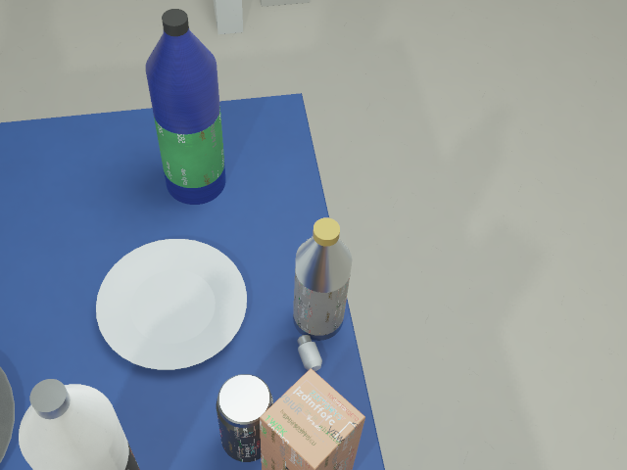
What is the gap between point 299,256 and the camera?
3.132 feet

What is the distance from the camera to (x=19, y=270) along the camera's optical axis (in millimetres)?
1108

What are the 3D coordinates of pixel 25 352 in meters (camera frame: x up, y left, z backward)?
(-0.151, 0.367, -1.042)

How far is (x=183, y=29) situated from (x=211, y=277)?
33.6 centimetres

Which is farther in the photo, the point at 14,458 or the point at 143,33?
the point at 143,33

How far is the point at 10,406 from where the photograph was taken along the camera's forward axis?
97.8cm

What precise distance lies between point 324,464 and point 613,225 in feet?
4.874

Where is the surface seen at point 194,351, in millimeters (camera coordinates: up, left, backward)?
(-148, 152, -1040)

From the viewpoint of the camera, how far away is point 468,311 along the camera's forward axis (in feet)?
6.223

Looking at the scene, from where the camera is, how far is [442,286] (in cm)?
193.2

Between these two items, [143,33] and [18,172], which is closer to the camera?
[18,172]

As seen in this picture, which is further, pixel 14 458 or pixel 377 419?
pixel 377 419

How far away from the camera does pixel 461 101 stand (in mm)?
2266

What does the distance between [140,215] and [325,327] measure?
12.84 inches

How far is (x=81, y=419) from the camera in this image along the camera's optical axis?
0.714m

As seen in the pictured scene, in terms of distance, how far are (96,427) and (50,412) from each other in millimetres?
61

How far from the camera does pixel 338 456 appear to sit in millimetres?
818
